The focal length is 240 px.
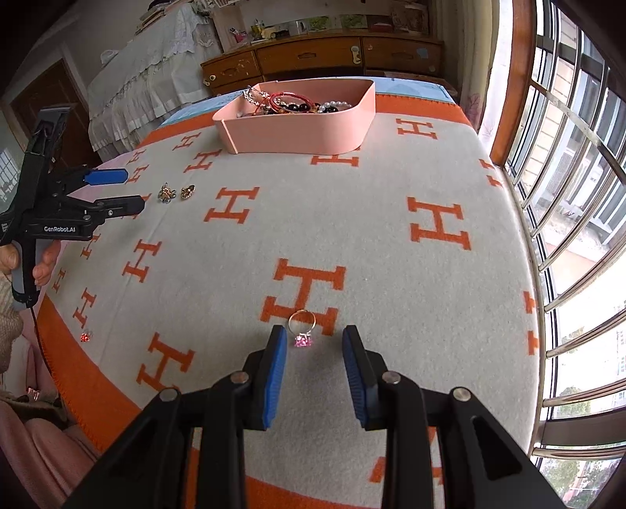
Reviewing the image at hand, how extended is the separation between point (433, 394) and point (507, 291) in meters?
0.11

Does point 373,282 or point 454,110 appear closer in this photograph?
point 373,282

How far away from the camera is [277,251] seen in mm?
167

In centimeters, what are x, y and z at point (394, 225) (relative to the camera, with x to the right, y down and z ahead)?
(5.8, -3.1, 16.2)

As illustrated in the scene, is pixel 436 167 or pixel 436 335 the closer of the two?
pixel 436 335

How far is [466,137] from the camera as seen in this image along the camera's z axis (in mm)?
210

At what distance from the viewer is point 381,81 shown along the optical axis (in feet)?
1.10

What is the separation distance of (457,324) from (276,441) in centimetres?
12.3

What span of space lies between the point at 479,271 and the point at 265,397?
148mm

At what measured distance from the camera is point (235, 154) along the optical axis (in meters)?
0.25

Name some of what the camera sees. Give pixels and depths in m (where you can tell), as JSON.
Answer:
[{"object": "small ring", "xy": [302, 321]}, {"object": "blanket", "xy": [352, 243], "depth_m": 0.161}, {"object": "bright pink stone", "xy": [303, 342], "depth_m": 0.131}, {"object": "barred window", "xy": [567, 196]}, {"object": "pink box", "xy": [297, 129], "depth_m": 0.199}]

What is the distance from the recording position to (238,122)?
0.21m

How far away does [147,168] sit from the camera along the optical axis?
30.6 cm

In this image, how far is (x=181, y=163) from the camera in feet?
0.91

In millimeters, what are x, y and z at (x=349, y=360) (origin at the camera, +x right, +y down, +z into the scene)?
(16, 40, 100)

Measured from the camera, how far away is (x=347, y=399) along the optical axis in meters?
0.11

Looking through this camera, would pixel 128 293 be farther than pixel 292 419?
Yes

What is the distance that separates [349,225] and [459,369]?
0.395ft
